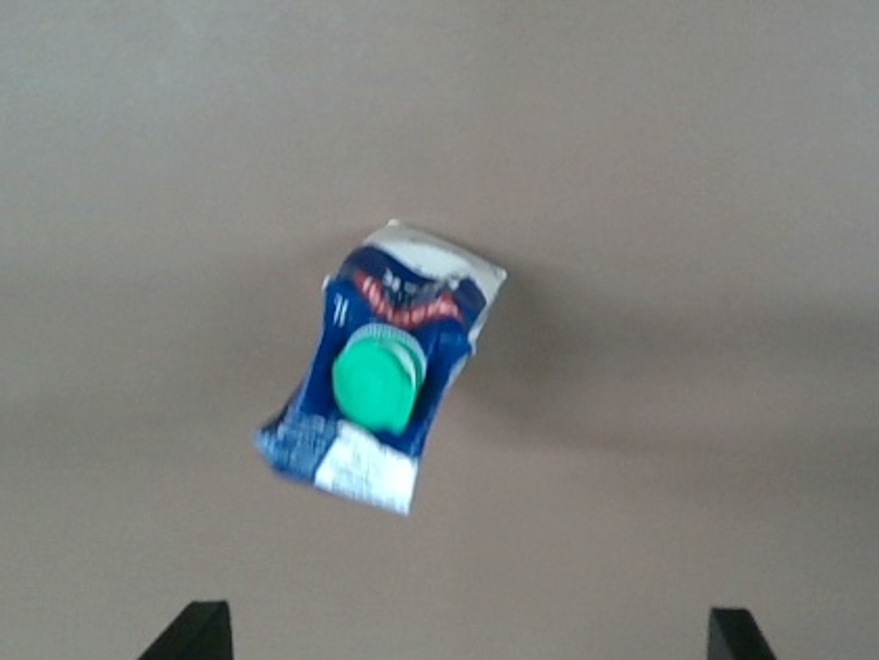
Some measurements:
narrower than 1.6 centimetres, the green cap seen at (381, 370)? Reply YES or NO.

NO

Can you tell how far the green cap seen at (381, 370) is from the camera, in cm? No need to be exact. Don't use digits.

thirty centimetres

